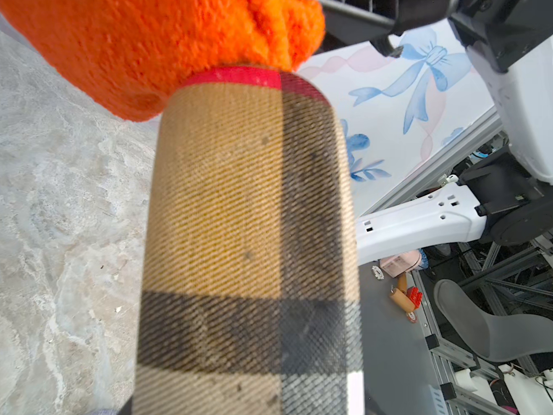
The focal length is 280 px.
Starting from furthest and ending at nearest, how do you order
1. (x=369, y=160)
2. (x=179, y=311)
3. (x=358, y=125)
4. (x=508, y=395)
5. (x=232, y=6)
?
(x=508, y=395), (x=369, y=160), (x=358, y=125), (x=232, y=6), (x=179, y=311)

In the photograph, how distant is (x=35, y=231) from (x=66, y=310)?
108 millimetres

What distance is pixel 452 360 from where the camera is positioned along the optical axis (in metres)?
0.73

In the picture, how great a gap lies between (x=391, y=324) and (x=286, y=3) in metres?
0.71

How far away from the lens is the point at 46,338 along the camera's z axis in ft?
0.90

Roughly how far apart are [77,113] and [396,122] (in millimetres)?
625

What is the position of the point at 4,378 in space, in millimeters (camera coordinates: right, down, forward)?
(-261, 153, 237)

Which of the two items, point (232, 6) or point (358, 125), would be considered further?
point (358, 125)

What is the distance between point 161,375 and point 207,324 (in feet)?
0.04

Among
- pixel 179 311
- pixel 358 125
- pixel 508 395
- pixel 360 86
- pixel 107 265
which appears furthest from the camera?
pixel 508 395

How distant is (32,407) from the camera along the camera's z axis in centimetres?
23.8

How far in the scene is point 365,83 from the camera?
58.6 centimetres

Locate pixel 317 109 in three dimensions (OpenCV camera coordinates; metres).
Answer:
(0.011, -0.026, 0.084)

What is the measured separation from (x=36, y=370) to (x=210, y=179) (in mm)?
334

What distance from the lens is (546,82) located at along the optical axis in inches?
9.88

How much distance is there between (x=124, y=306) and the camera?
1.124ft

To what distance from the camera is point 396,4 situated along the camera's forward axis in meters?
0.12

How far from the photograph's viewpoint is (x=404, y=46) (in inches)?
21.54

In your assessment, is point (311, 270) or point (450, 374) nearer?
point (311, 270)

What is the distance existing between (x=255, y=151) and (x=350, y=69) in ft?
1.85

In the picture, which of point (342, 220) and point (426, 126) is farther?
point (426, 126)

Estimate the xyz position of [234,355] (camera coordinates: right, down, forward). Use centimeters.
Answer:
(-0.9, 3.0, 5.9)

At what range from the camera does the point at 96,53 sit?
0.09 meters
